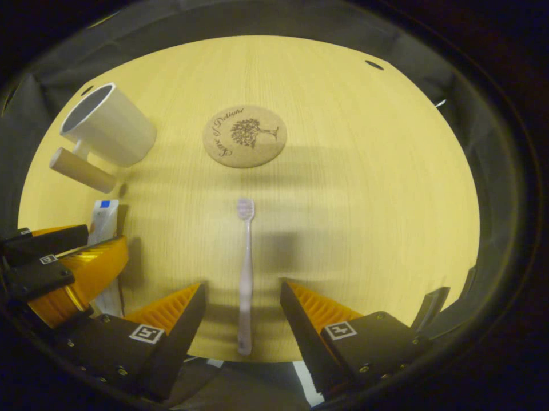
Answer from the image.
Operator: Quick check: how far is the spot at (x=164, y=226) from the spot at (x=342, y=138) (centimeters)? A rough figure will do.
Robot: about 22 centimeters
Operator: Quick check: how far is the spot at (x=235, y=229) from the spot at (x=321, y=164) (centimeters)? A rough figure will do.
Robot: about 11 centimeters
Operator: Quick check: how far is the spot at (x=334, y=174) from the spot at (x=172, y=259) (centimeters)? A rough figure will do.
Robot: about 19 centimeters
Operator: The spot at (x=172, y=259) or the spot at (x=321, y=164), farther from camera?
Robot: the spot at (x=321, y=164)
